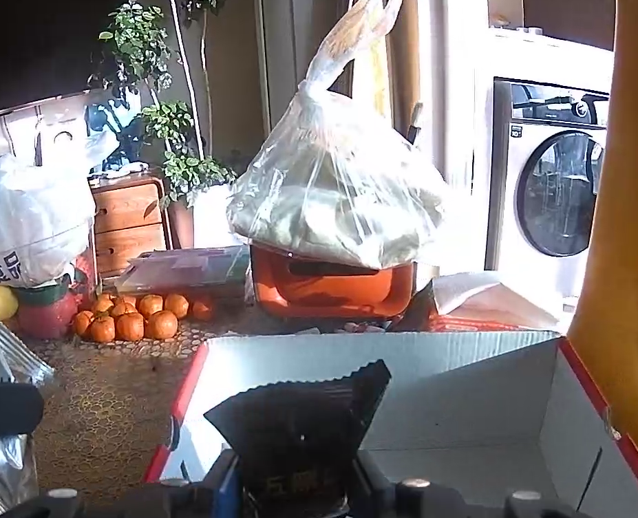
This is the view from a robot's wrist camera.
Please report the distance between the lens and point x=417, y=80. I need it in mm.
1514 millimeters

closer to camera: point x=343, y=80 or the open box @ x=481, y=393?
the open box @ x=481, y=393

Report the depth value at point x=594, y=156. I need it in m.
1.745 meters

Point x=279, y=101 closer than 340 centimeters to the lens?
yes

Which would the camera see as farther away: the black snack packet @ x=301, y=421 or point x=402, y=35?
point x=402, y=35

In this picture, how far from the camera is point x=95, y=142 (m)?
1.892 meters

